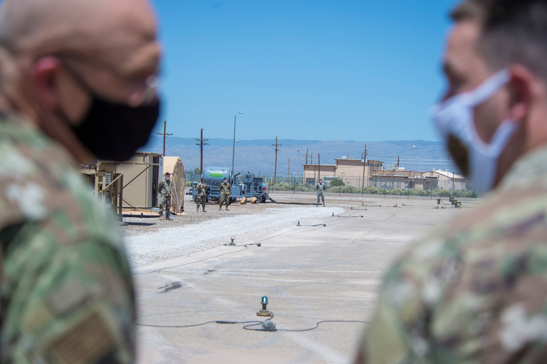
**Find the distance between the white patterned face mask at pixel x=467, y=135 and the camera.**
108.7 centimetres

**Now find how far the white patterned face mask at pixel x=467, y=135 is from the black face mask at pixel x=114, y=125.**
47.8 centimetres

